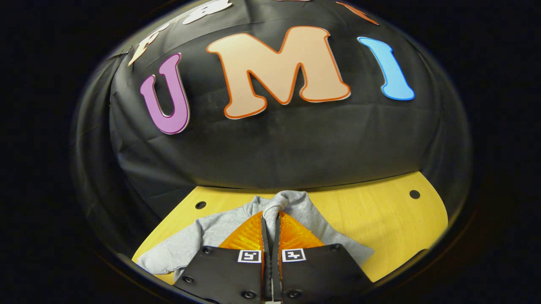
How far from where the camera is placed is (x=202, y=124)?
39.3 cm

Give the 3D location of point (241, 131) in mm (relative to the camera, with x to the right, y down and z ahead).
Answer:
(-91, -81, 398)

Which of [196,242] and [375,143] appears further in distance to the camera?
[375,143]

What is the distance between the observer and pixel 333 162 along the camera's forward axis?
1.286 feet

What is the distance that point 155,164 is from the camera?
0.46 m

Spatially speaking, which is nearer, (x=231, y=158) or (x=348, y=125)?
(x=348, y=125)

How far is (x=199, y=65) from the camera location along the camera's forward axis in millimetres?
291

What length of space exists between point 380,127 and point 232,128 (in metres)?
0.46

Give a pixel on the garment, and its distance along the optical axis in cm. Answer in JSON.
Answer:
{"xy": [203, 236], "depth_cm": 30.9}

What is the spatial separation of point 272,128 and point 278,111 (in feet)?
0.19

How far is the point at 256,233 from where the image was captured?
0.300 feet

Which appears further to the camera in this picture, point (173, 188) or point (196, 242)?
point (173, 188)

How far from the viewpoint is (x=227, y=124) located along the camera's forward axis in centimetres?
38.9

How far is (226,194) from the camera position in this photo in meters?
0.54

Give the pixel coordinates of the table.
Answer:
(380, 219)

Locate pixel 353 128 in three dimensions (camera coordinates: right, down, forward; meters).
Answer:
(0.241, -0.087, 0.334)

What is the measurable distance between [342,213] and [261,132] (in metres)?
0.37

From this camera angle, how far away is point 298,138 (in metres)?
0.38

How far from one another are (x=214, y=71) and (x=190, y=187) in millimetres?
599
